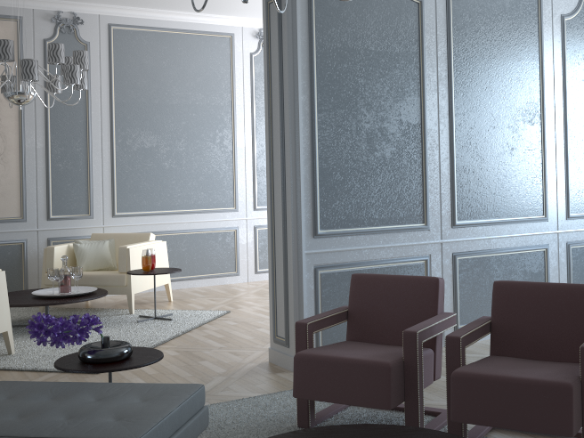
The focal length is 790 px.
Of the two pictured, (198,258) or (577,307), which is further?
(198,258)

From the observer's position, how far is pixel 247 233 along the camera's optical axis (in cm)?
830

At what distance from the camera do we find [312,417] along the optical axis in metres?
3.45

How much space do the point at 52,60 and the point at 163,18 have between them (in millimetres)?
2400

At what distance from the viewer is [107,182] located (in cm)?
760

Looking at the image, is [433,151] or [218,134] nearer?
[433,151]

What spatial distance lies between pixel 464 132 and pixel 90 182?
3920 millimetres

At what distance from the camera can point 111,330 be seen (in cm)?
585

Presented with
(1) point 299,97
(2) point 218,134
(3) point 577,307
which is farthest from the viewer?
(2) point 218,134

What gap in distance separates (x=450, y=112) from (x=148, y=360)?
2.64 m

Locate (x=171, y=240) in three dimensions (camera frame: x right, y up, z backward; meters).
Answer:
(-1.18, -0.21, -7.92)

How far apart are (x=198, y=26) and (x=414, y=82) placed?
3.77 meters

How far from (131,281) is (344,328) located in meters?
2.52

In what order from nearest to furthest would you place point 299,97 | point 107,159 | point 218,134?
point 299,97 → point 107,159 → point 218,134

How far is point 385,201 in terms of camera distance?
15.4ft

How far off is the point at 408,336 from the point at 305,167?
5.06 feet

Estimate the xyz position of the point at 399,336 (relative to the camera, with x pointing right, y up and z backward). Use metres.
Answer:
(0.48, -0.53, -3.55)

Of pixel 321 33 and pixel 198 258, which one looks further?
pixel 198 258

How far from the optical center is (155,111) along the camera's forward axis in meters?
7.79

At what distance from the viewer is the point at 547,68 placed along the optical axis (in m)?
5.30

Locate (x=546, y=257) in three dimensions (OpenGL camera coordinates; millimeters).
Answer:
(1741, -267, -5334)

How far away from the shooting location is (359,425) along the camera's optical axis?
8.92 feet

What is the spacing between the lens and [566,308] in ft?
10.3
